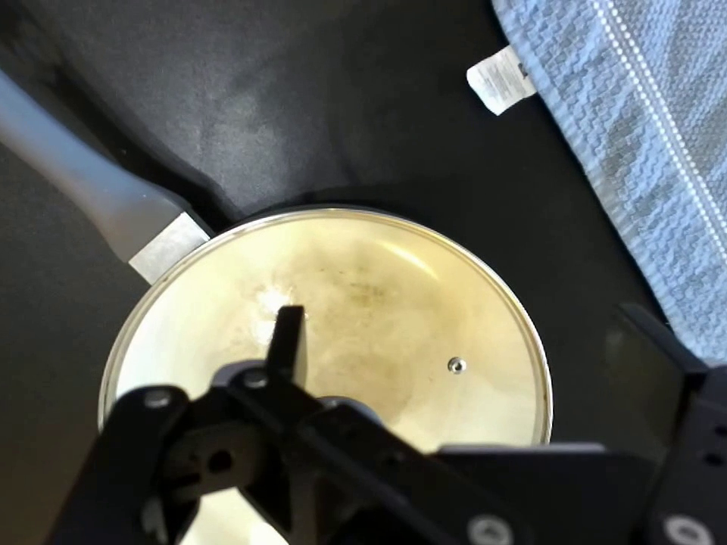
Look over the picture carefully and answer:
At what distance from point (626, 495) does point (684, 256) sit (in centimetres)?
36.7

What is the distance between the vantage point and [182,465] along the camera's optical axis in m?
0.11

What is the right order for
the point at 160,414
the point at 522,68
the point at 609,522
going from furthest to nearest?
1. the point at 522,68
2. the point at 160,414
3. the point at 609,522

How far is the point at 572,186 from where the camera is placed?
38.7cm

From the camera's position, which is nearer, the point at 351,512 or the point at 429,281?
the point at 351,512

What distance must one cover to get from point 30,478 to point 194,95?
1.012ft

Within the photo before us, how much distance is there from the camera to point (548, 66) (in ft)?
1.15

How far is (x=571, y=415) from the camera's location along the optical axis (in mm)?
430

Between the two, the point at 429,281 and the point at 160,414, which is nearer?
the point at 160,414

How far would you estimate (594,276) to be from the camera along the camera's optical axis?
405 mm

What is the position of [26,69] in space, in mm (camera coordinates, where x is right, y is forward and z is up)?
(-209, 342, 126)

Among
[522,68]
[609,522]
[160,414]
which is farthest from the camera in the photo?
[522,68]

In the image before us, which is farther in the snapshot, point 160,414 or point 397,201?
point 397,201

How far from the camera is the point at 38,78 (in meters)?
0.34

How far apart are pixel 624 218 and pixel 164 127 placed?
31.4 centimetres

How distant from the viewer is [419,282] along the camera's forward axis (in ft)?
1.24

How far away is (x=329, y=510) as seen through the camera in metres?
0.10

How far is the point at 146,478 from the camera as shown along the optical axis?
86 mm

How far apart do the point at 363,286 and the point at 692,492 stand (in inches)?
12.22

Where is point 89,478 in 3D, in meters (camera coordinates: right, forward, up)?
(-0.043, 0.087, -0.032)

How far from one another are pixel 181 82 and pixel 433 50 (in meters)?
0.16

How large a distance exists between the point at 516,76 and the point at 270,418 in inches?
12.71

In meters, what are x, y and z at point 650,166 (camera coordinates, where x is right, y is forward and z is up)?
(0.193, 0.378, 0.072)
